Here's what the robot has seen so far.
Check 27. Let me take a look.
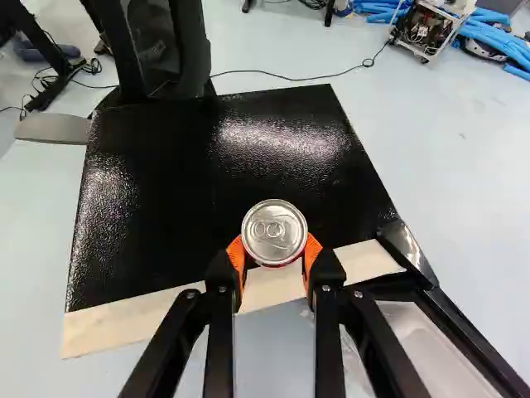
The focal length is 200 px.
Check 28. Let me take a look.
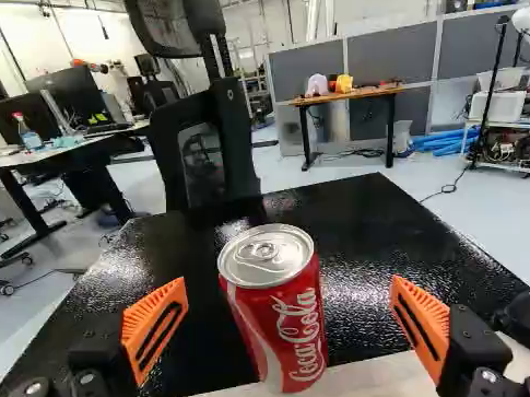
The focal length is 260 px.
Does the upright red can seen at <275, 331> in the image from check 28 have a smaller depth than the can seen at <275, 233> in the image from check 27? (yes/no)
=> yes
